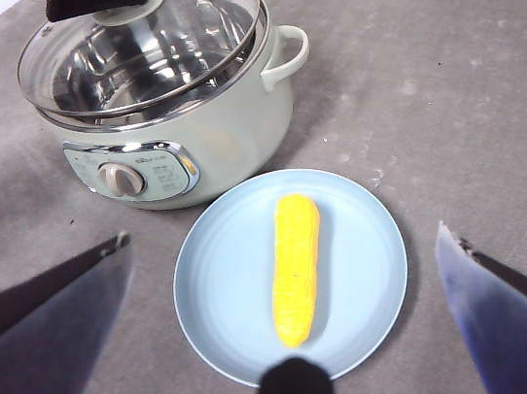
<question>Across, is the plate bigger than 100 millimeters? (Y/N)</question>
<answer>Y</answer>
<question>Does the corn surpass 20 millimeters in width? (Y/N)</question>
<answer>Y</answer>
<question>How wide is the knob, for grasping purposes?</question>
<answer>around 39 millimeters</answer>
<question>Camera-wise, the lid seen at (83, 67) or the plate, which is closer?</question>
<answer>the plate</answer>
